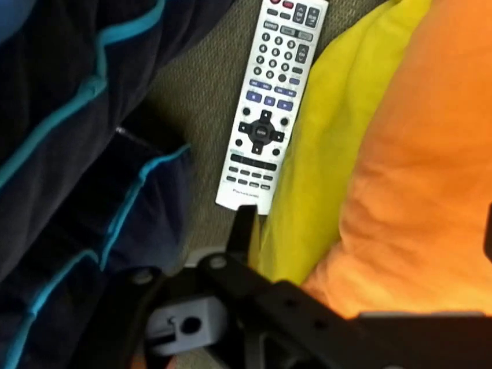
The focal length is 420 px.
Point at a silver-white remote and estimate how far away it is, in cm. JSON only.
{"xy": [293, 10], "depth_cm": 32.9}
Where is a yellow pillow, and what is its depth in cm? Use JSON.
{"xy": [359, 59], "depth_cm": 30.3}
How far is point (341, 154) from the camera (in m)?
0.307
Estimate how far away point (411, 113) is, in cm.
20.2
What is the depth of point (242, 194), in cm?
36.9
